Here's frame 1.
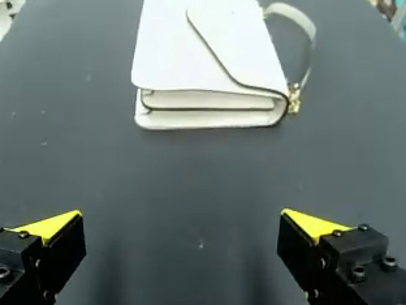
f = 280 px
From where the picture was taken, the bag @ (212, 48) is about 0.225m away.
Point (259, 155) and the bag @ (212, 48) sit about 0.102m from each other.
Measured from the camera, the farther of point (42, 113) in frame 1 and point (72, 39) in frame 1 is point (72, 39) in frame 1.
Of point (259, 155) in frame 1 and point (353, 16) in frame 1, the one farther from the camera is point (353, 16) in frame 1.
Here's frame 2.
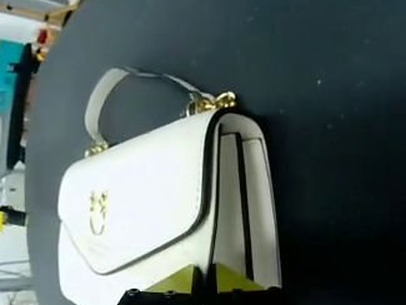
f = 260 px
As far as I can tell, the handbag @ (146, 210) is 0.131m from the camera.
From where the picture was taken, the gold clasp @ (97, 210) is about 0.168m away.
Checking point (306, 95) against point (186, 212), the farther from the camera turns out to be point (306, 95).
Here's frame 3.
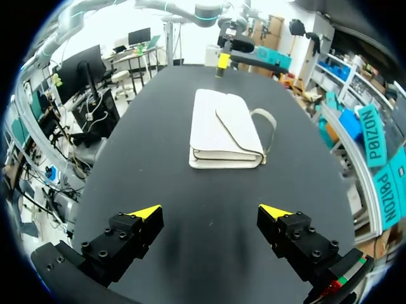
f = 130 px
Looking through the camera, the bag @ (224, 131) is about 0.242m away.
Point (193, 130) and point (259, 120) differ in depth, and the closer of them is point (193, 130).
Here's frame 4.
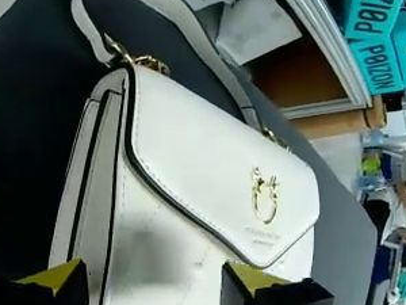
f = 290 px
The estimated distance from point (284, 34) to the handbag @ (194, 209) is 1.247m.
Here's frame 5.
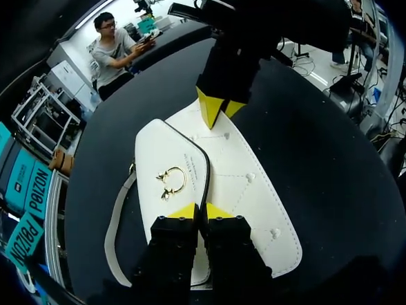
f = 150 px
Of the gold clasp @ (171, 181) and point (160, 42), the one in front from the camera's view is the gold clasp @ (171, 181).
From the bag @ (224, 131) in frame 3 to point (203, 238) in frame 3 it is 0.187m.
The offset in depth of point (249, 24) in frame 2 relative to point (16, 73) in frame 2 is -0.944m.
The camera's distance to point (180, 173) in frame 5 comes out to 0.138m.
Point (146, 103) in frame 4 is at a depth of 0.114m.
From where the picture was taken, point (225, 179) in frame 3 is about 0.242m away.
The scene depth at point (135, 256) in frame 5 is 0.147m.
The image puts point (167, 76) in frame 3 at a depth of 0.525m.
